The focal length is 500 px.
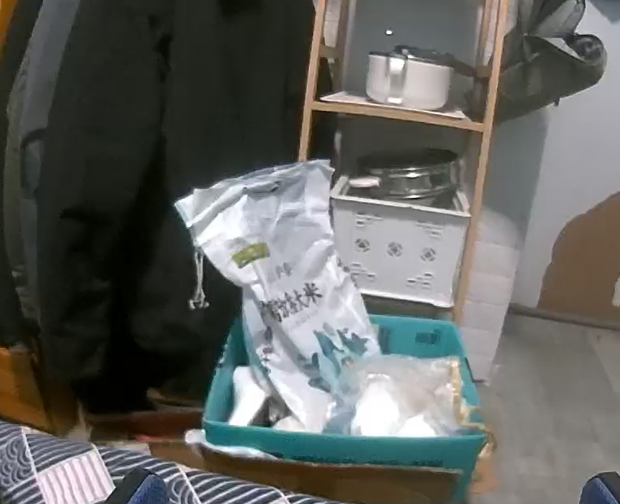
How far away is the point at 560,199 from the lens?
4.863 feet

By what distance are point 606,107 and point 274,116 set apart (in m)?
1.141

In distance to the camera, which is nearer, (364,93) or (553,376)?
(364,93)

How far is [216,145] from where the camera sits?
688mm

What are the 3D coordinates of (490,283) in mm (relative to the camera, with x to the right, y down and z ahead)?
(421, 68, 1130)

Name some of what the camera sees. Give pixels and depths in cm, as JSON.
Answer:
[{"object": "teal bin", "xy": [345, 429], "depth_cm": 59.4}, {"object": "wooden shelf", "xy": [402, 111], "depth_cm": 77.1}]

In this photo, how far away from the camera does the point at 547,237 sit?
153.7cm

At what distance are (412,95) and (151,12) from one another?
16.74 inches

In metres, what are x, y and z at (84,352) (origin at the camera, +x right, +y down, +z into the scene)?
(-0.338, 0.135, 0.684)

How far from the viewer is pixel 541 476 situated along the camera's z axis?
93.4cm

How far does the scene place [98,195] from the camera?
0.619 metres

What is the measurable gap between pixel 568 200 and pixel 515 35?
0.901 m

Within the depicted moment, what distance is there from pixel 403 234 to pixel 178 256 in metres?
0.346

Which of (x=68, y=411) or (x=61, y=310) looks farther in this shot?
(x=68, y=411)

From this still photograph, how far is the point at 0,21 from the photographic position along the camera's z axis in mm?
651

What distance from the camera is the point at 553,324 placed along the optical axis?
1.590m

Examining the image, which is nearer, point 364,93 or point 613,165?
point 364,93

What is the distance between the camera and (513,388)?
1243mm
